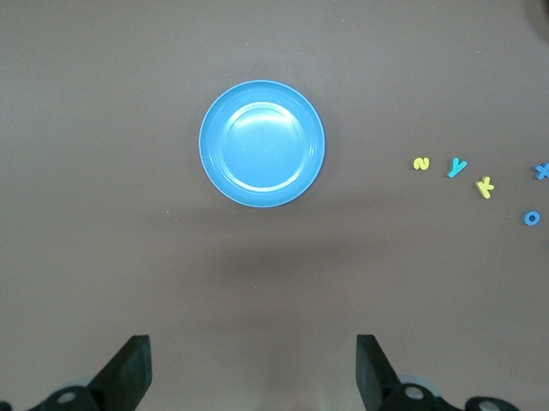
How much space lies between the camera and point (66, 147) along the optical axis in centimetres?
57.5

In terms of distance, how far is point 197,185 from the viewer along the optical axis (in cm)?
58.5

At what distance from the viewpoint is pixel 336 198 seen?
0.586 meters

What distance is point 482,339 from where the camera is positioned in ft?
2.081

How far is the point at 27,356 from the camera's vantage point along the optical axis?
657 millimetres

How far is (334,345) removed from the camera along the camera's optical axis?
641 millimetres

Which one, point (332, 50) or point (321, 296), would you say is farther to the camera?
point (321, 296)

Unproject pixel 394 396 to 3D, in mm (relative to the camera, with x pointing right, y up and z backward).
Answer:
(36, -58, -104)

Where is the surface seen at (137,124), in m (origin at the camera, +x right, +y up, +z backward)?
(-0.221, 0.132, -0.566)

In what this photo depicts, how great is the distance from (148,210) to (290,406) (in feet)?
1.519

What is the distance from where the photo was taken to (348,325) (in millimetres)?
632

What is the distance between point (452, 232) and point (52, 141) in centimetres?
69.0

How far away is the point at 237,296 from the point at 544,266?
54.6 centimetres

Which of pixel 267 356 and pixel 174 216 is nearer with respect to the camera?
pixel 174 216

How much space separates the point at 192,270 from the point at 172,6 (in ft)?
1.398

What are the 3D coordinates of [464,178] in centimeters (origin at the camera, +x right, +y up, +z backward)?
(31.8, 4.5, -57.6)

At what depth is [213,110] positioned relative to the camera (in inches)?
21.47

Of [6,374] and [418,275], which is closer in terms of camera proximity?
[418,275]

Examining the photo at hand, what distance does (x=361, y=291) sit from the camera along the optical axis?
0.618m

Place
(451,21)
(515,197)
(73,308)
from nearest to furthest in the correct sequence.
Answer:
(451,21) → (515,197) → (73,308)

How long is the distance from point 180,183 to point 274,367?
1.263ft

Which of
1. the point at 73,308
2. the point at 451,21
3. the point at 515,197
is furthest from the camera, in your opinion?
the point at 73,308

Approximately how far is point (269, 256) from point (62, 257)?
1.206 feet
